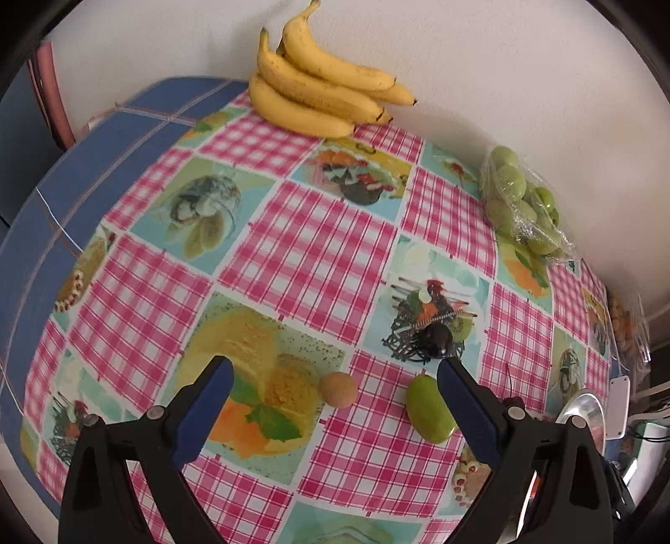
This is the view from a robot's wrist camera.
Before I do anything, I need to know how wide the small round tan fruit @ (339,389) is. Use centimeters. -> Roughly 2.6cm
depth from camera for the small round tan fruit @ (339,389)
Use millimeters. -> Roughly 163mm
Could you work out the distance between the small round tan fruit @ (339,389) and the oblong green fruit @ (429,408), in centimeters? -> Roughly 6.5cm
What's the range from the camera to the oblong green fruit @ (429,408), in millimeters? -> Roughly 157mm
